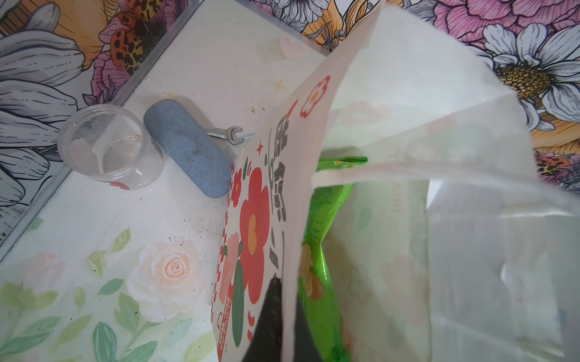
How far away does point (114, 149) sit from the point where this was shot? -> About 29.8 centimetres.
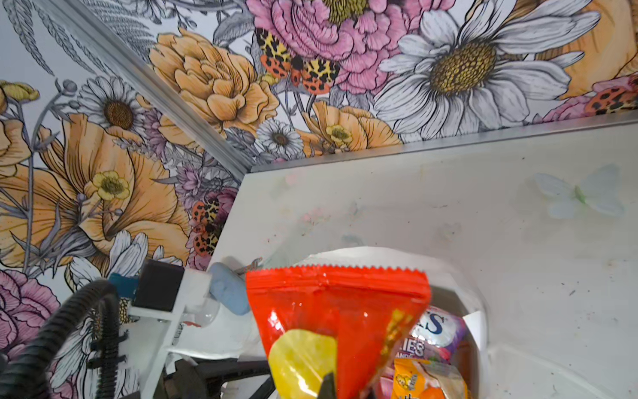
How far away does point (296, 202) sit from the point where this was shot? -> About 71.0 centimetres.
